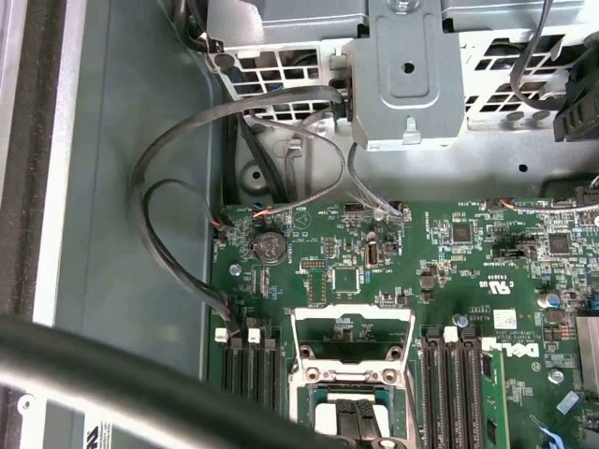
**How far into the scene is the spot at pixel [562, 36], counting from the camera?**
Approximately 17.6 cm

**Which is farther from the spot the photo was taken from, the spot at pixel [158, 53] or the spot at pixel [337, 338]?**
The spot at pixel [337, 338]

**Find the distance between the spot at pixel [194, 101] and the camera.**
Approximately 22.6 cm

